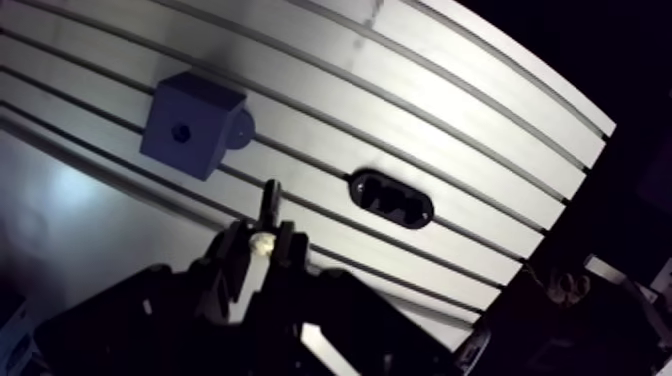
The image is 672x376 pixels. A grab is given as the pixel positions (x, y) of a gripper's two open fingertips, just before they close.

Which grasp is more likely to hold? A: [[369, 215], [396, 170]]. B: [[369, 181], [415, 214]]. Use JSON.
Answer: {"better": "A", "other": "too_narrow"}

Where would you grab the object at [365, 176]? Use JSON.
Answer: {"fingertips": [[377, 219], [404, 172]]}

